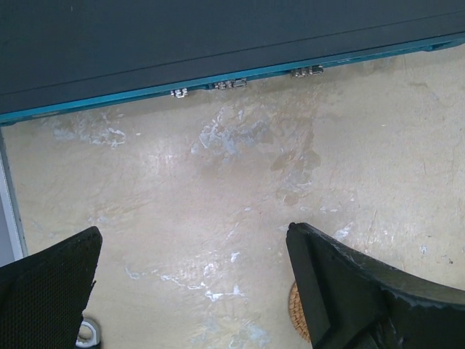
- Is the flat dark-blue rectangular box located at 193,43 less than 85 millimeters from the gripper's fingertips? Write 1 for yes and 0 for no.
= 0
